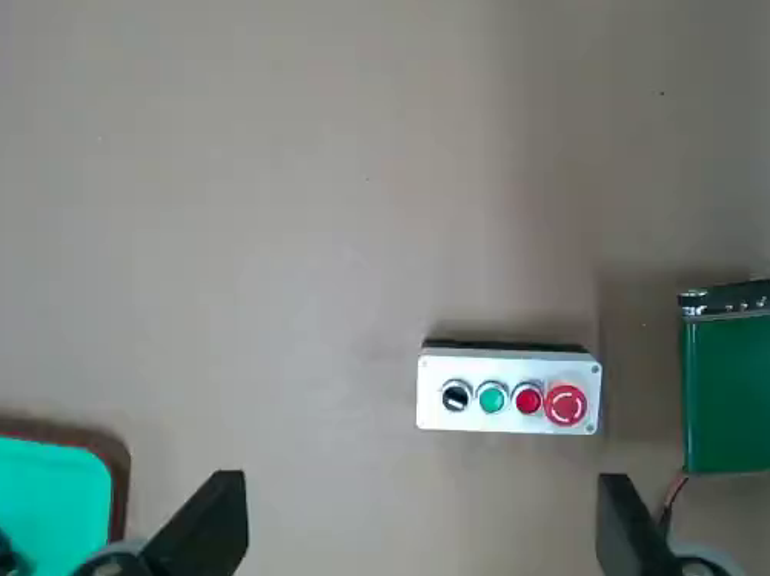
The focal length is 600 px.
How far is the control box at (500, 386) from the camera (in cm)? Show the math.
True size ≈ 17.0 cm
Edge pixels: (417, 383), (600, 390)
Size in pixels = √((600 − 417)² + (390 − 383)²) = 183 px
Depth = focal length × true size ÷ size in pixels = 600 × 17.0 ÷ 183 = 55.7 cm
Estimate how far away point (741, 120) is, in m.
0.59
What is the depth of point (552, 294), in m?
0.61
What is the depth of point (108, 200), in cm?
58.7
